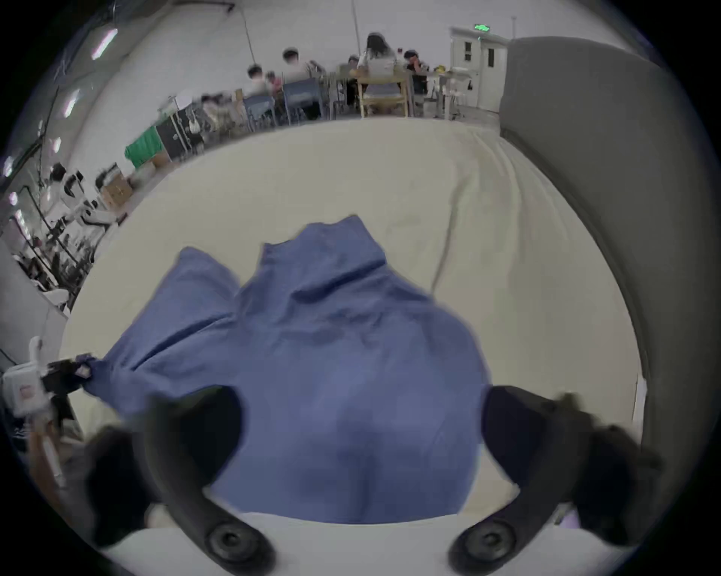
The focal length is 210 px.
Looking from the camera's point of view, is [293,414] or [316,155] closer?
[293,414]

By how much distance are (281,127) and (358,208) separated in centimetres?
351.7

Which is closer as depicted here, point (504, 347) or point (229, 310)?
point (504, 347)

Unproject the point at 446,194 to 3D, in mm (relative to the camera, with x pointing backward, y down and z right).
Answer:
(-368, -183, 167)

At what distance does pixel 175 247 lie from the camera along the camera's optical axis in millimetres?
384

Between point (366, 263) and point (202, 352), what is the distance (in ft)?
0.85

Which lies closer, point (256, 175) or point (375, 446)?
point (375, 446)

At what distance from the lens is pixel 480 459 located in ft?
0.47

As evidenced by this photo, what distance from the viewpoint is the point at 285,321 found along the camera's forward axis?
0.25 m

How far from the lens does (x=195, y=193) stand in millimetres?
557

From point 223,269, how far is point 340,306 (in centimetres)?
22.6

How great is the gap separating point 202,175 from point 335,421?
3.333 ft

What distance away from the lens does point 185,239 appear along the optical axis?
1.294 ft

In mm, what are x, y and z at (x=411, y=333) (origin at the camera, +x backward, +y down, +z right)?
(-228, 50, 56)

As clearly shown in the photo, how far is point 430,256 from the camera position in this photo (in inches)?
11.23

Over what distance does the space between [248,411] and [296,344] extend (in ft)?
0.33

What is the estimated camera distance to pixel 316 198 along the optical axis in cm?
39.8

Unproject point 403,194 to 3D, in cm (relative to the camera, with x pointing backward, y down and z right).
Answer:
(-37.6, -17.8, 8.1)

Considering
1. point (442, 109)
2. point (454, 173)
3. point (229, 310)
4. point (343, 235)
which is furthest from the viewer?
point (442, 109)

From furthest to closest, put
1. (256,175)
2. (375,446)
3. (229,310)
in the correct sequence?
(256,175) → (229,310) → (375,446)

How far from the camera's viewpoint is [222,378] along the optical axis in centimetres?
21.3

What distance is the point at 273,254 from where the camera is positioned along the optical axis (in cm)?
32.0

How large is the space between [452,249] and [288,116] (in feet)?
9.95
